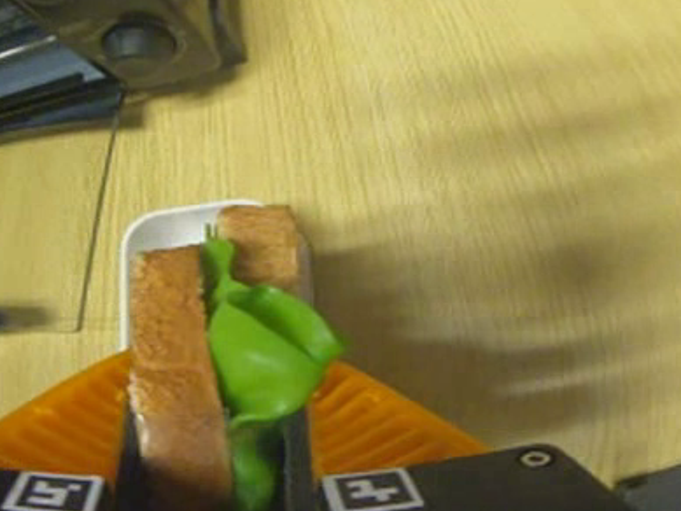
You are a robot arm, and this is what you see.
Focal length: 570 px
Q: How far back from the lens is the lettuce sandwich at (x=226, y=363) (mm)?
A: ~117 mm
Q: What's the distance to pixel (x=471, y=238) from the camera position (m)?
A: ~0.226 m
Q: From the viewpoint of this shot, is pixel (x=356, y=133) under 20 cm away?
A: nope
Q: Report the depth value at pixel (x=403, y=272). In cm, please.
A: ~23.0 cm
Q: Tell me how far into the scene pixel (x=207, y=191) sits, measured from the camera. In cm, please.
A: ~26.7 cm
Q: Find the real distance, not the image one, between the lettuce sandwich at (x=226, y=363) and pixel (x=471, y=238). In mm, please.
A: ~136 mm
